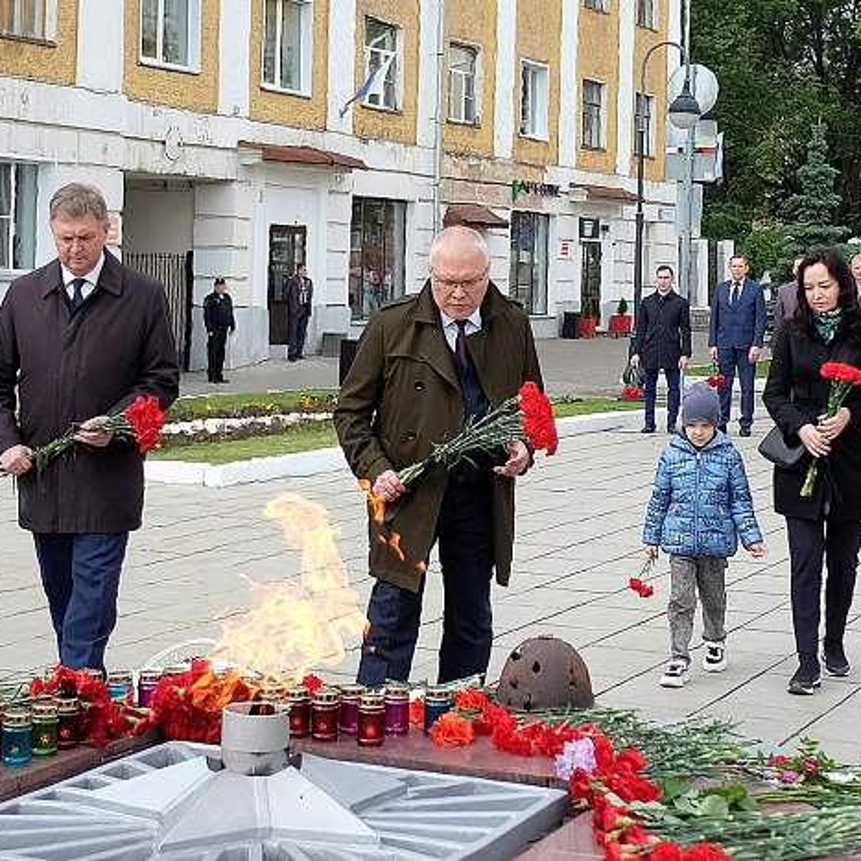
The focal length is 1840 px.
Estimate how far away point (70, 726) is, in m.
4.94
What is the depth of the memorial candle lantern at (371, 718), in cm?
507.8
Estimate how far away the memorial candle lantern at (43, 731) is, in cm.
482.8
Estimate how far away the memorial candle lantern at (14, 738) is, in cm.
473.8
